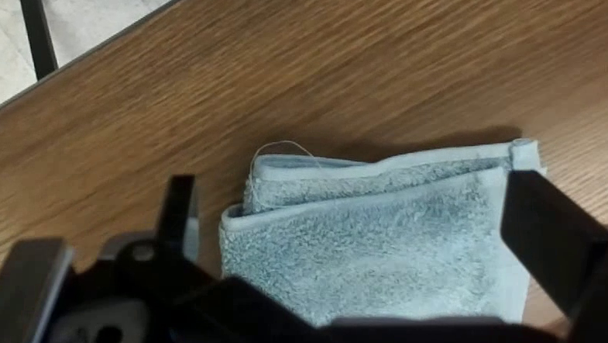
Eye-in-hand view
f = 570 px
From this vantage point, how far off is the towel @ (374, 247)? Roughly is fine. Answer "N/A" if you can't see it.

31 cm

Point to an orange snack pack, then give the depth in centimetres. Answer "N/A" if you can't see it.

N/A

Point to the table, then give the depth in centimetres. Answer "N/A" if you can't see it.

(304, 53), 28 cm

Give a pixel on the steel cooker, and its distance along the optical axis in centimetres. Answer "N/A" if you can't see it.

N/A

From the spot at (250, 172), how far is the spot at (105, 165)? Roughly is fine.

7 cm

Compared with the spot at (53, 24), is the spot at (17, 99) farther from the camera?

nope

